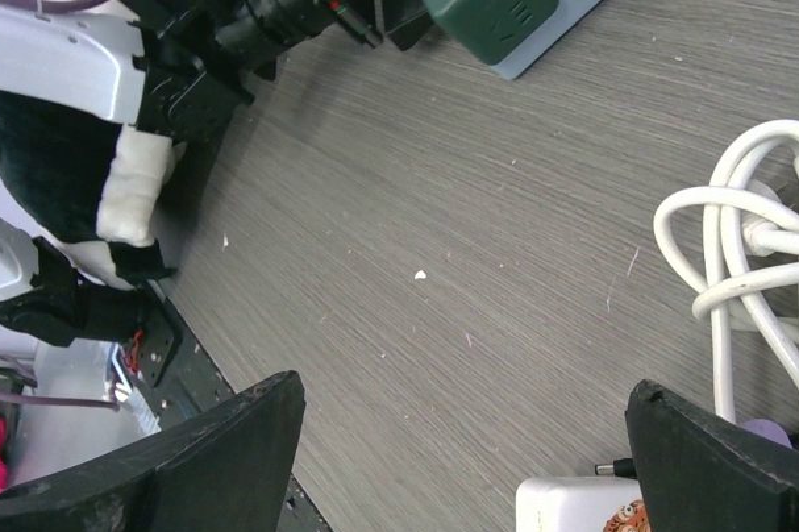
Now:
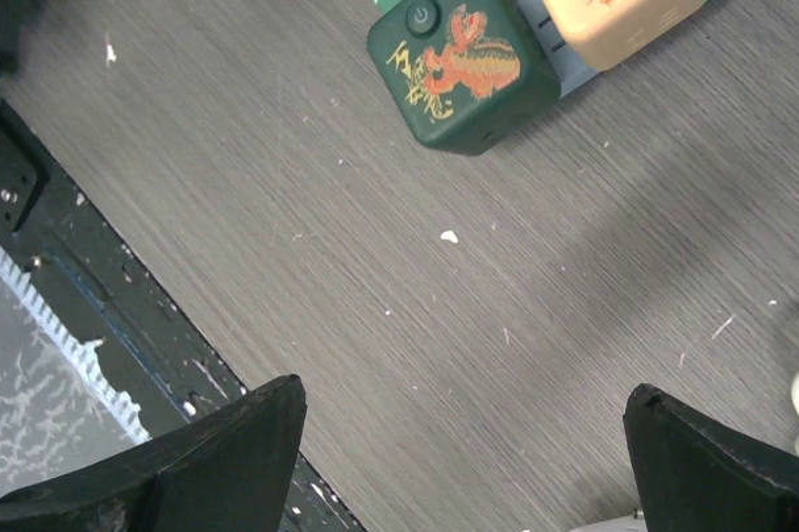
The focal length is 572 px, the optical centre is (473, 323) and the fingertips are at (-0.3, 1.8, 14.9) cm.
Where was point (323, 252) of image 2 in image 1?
[339, 323]
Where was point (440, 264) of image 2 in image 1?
[416, 299]
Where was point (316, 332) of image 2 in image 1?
[335, 393]
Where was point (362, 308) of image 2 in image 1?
[366, 359]
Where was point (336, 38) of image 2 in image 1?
[345, 173]
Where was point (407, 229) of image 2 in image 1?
[392, 282]
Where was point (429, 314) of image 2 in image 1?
[412, 344]
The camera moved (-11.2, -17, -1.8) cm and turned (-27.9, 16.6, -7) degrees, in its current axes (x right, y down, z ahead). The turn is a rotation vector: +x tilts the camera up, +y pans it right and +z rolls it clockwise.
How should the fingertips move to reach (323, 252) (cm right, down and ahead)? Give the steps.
Match in image 1: (339, 323)
Lens distortion: small
Without the rotation = (339, 323) rotated by (27.9, -16.6, 7) degrees = (127, -38)
Disparity in y = -38 - 252 = -290 px
Pixels from centre = -38 - 323 = -361 px
Depth = (focal length × move down - pixels from centre × move ahead) / disparity = (572 × (-17) - (-361) × (-1.8)) / (-290) = (-9724 - 649.8) / (-290) = -10373.8 / (-290) = 35.8 cm
Right of the camera = (x - centre x) × depth / focal length = (323 - 473) × 35.8 / 572 = -9.4 cm
Down from the camera = (y - centre y) × depth / focal length = (252 - 323) × 35.8 / 572 = -4.4 cm
Offset = (right, down, depth) - fingertips = (-9.4, -4.4, 35.8) - (-0.3, 1.8, 14.9) = (-9.1, -6.2, 20.9) cm
Would the fingertips close on that exact spot? no
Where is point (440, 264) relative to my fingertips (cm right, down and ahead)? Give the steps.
Match in image 1: (416, 299)
Lens distortion: small
Without the rotation = (416, 299) rotated by (27.9, -16.6, 7) degrees = (234, -50)
Disparity in y = -50 - 264 = -314 px
Pixels from centre = -50 - 323 = -373 px
Depth = (focal length × move down - pixels from centre × move ahead) / disparity = (572 × (-17) - (-373) × (-1.8)) / (-314) = (-9724 - 671.4) / (-314) = -10395.4 / (-314) = 33.1 cm
Right of the camera = (x - centre x) × depth / focal length = (440 - 473) × 33.1 / 572 = -1.9 cm
Down from the camera = (y - centre y) × depth / focal length = (264 - 323) × 33.1 / 572 = -3.4 cm
Offset = (right, down, depth) - fingertips = (-1.9, -3.4, 33.1) - (-0.3, 1.8, 14.9) = (-1.6, -5.2, 18.2) cm
Would the fingertips close on that exact spot? no
